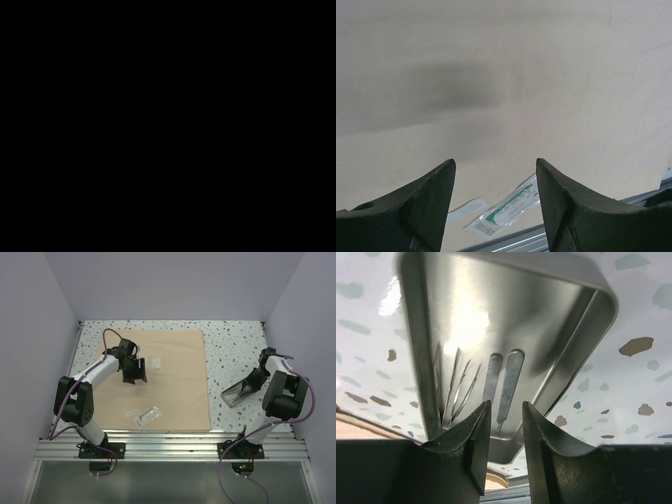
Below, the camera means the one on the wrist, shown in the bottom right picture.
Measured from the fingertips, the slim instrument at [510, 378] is 0.022 meters away.
